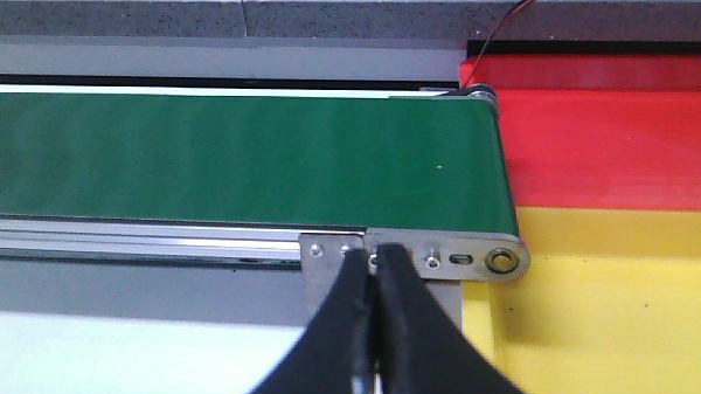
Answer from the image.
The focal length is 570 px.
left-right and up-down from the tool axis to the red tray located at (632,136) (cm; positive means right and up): (21.7, -10.2)
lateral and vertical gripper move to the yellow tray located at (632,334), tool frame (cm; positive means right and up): (13.6, -13.8)
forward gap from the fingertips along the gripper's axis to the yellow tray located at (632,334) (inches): 6.2
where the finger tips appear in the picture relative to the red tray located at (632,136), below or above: below
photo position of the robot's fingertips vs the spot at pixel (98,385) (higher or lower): higher
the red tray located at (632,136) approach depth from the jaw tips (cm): 36.3
